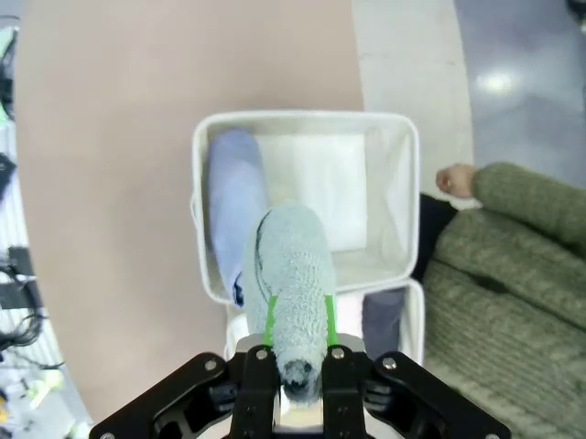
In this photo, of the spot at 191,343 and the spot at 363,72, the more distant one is the spot at 363,72.
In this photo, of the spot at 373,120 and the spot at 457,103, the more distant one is the spot at 457,103.
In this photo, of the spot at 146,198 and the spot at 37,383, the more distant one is the spot at 37,383.
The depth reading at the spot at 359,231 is 21.7 in.
